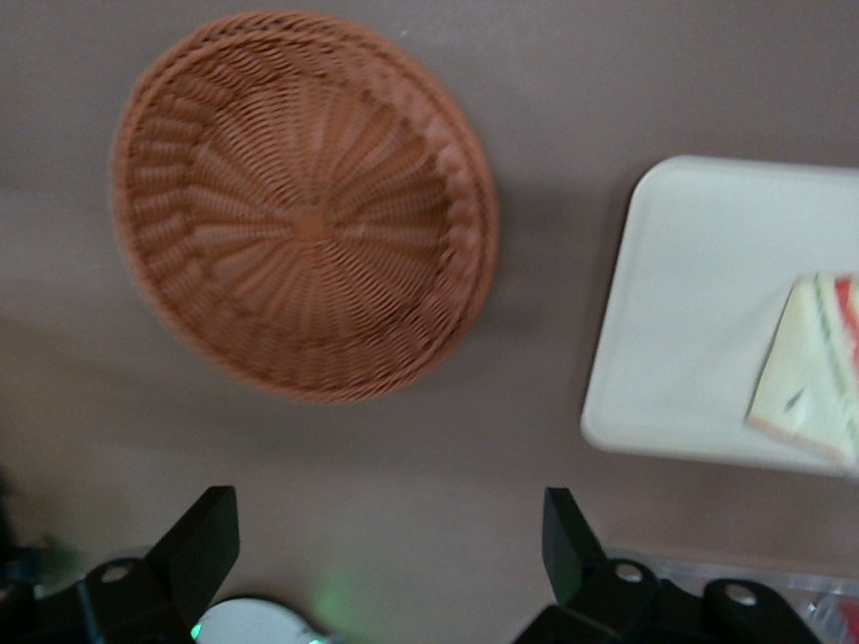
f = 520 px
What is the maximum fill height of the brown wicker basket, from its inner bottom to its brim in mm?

46

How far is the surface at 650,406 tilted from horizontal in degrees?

0

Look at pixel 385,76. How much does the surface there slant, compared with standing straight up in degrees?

29

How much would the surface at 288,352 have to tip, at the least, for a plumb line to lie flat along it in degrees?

40

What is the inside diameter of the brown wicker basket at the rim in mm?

275

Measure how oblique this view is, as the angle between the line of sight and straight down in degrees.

24

